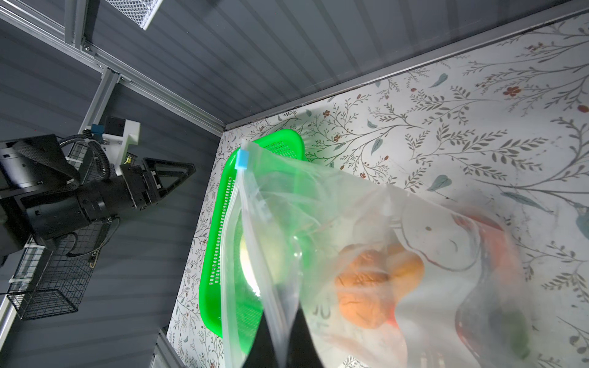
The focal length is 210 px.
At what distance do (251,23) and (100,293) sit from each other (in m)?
0.791

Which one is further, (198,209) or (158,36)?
(198,209)

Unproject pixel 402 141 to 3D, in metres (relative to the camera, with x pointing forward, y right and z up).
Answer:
(0.355, 0.205, 0.061)

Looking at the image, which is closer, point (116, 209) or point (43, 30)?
point (116, 209)

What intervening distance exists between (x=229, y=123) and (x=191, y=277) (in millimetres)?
559

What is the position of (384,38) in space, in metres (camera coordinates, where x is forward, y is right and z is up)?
(0.386, 0.189, 0.247)

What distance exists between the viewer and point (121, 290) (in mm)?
640

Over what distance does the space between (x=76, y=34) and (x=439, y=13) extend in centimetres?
78.7

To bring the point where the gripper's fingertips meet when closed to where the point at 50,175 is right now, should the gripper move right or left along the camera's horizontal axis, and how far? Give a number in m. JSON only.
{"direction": "left", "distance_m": 0.288}

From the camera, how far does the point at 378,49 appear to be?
41.0 cm

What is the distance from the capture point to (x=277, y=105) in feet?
2.194

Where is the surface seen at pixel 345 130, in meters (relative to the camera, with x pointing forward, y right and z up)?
(0.441, 0.132, 0.098)

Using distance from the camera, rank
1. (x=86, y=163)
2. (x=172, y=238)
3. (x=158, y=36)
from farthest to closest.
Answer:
1. (x=172, y=238)
2. (x=86, y=163)
3. (x=158, y=36)

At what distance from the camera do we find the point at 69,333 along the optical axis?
0.559 m

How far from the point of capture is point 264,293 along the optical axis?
0.082 meters

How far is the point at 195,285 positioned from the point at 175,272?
153mm

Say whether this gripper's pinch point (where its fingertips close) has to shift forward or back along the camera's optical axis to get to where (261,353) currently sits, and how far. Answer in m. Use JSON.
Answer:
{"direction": "back", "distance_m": 0.035}

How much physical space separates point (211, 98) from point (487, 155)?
72.0 centimetres

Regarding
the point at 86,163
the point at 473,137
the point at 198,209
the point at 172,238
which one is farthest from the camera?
the point at 198,209

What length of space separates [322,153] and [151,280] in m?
0.691

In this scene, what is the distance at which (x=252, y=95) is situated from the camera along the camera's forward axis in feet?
2.128

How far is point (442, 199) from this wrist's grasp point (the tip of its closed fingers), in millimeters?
304

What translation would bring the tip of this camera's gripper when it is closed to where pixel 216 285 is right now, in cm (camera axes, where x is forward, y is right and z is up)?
(36.2, -14.8, -17.0)

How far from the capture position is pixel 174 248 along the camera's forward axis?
75.0 cm

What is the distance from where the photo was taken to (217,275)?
46.9 cm

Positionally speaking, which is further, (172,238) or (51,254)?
(172,238)

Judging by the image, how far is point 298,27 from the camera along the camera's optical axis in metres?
0.403
